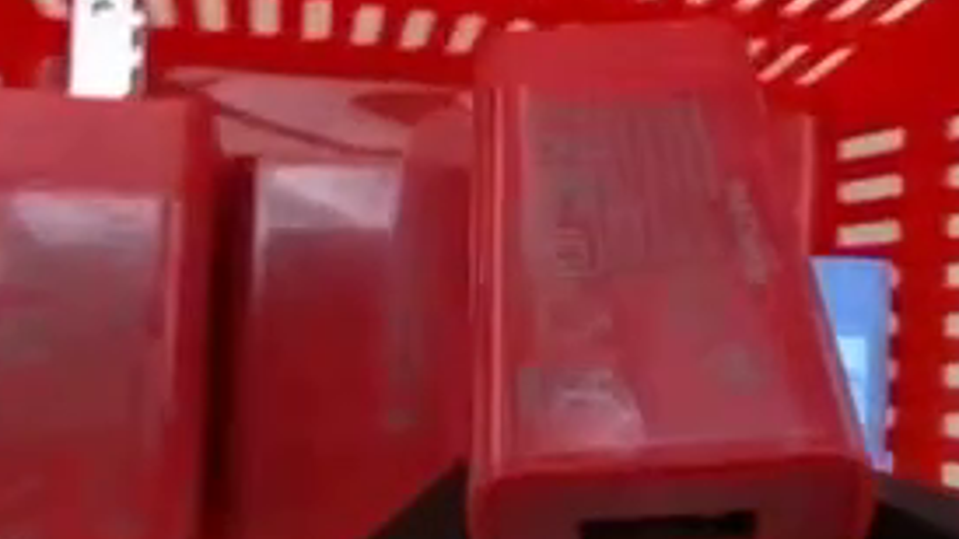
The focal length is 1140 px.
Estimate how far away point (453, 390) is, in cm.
13.8
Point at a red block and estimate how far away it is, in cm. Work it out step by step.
Pixel: (659, 292)
Edges: (477, 402), (848, 402)
Apparent span = 848 − 477 = 371 px
Actual span ≈ 2.5 cm
Depth = focal length × actual span / apparent span = 1140 × 2.5 / 371 = 7.7 cm
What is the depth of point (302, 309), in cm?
13.7
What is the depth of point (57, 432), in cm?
12.2
